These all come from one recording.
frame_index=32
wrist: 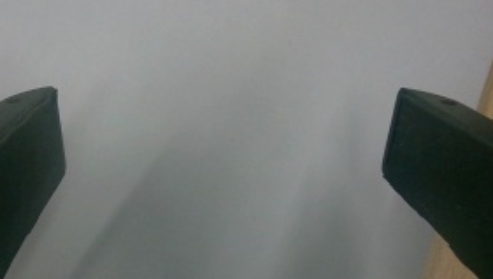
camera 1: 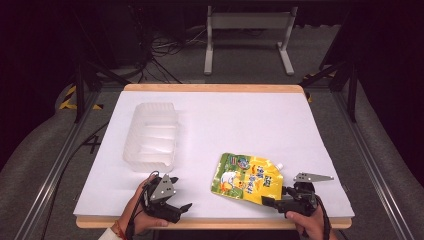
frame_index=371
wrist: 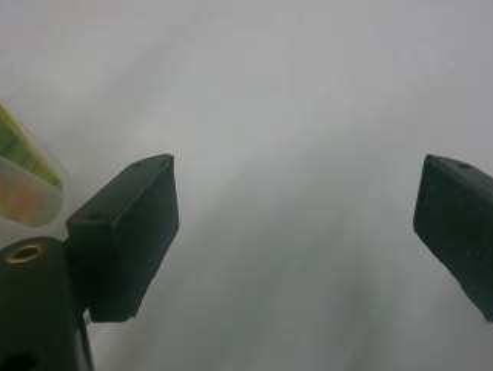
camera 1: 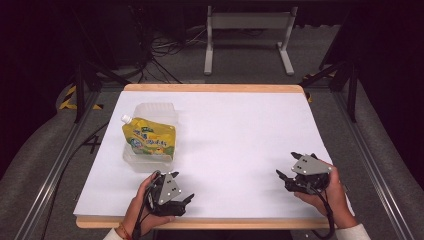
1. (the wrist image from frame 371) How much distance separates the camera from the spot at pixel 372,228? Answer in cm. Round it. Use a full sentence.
Looking through the camera, the spot at pixel 372,228 is about 13 cm away.
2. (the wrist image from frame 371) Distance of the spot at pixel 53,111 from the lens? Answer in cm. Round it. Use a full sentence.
From where the picture was taken, the spot at pixel 53,111 is about 24 cm away.
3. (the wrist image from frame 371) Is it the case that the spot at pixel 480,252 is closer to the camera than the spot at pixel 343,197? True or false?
true
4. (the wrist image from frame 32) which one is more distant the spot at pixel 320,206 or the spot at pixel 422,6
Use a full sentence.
Depth comparison of the spot at pixel 320,206 and the spot at pixel 422,6: the farther is the spot at pixel 422,6.
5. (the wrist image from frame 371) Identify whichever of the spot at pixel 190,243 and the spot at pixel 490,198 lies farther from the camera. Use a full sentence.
Depth comparison of the spot at pixel 190,243 and the spot at pixel 490,198: the farther is the spot at pixel 190,243.
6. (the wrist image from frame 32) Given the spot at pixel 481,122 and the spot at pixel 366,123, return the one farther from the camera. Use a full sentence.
Of the spot at pixel 481,122 and the spot at pixel 366,123, the more distant from the viewpoint is the spot at pixel 366,123.
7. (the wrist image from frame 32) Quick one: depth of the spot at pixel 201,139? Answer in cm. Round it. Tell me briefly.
The depth of the spot at pixel 201,139 is 13 cm.
